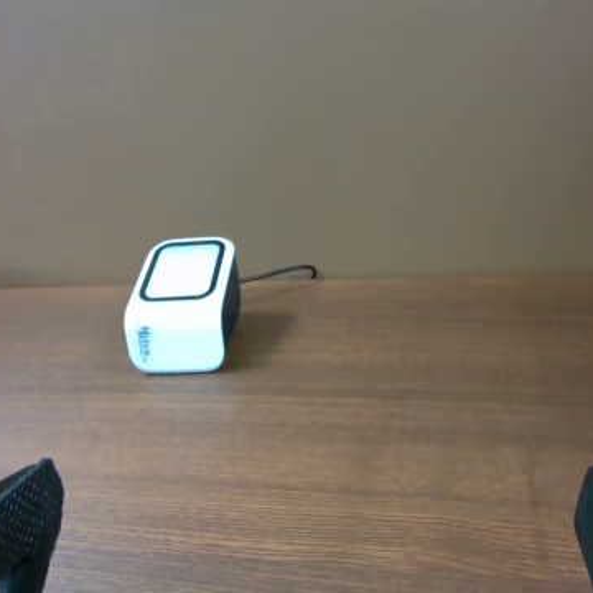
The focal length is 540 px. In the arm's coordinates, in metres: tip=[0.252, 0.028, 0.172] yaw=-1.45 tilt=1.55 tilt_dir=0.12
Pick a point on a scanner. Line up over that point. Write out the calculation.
Scanner: pixel (183, 308)
Where the gripper would land: below the image
Gap right in the image ~ -0.133 m
Gap up in the image ~ 0.347 m
Image right, in the arm's axes = (cos(yaw), sin(yaw)) = (cos(-1.45), sin(-1.45)) = (0.121, -0.993)
Image up, in the arm's axes = (-sin(yaw), cos(yaw)) = (0.993, 0.121)
Move = gap right * image right + gap up * image up = -0.133 * (0.121, -0.993) + 0.347 * (0.993, 0.121) = (0.328, 0.174) m
Target = tip + move = (0.252, 0.028) + (0.328, 0.174) = (0.580, 0.202) m
Length of the move = sqrt(0.328**2 + 0.174**2) = 0.371 m
Lined up already (within 0.02 m)? 0.371 >= 0.02, so no
